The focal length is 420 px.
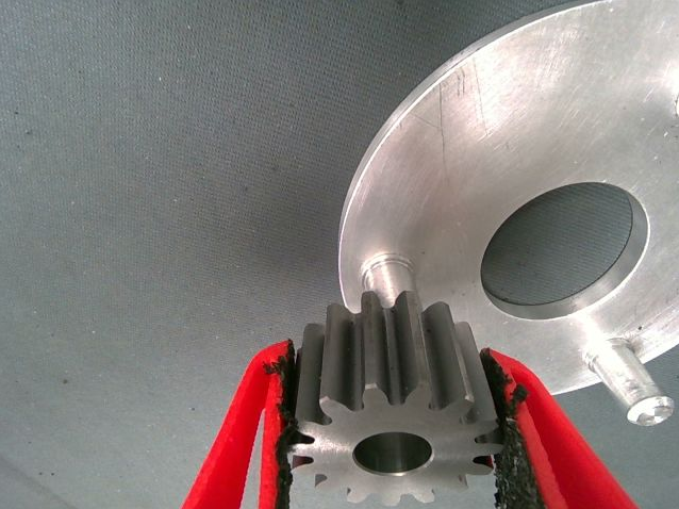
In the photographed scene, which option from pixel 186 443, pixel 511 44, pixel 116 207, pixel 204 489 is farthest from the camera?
pixel 186 443

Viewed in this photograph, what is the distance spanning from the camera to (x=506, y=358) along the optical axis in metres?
0.083

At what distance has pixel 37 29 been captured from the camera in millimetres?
89

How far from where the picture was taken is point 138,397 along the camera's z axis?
0.512 feet

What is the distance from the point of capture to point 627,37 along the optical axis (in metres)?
0.087

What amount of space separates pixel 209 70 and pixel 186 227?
0.140ft

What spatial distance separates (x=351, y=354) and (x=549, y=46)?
0.078 m

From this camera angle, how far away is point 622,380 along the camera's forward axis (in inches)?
5.04

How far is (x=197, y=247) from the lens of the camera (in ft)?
0.394

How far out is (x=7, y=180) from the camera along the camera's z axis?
107 millimetres

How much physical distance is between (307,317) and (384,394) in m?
0.069

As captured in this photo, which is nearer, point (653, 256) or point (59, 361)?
point (653, 256)

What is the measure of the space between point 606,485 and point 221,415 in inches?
5.46

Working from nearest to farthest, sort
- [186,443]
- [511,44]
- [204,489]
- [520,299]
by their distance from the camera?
1. [204,489]
2. [511,44]
3. [520,299]
4. [186,443]

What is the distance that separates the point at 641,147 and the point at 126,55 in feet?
0.407

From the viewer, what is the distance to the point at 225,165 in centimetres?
10.7

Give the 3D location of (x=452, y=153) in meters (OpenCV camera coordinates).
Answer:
(0.027, -0.024, 0.100)

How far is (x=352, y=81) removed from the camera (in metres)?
0.096

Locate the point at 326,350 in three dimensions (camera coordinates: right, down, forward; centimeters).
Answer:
(-0.3, 1.9, 8.0)

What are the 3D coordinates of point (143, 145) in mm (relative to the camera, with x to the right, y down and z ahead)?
(-49, -27, 103)

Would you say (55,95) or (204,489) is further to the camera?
(55,95)
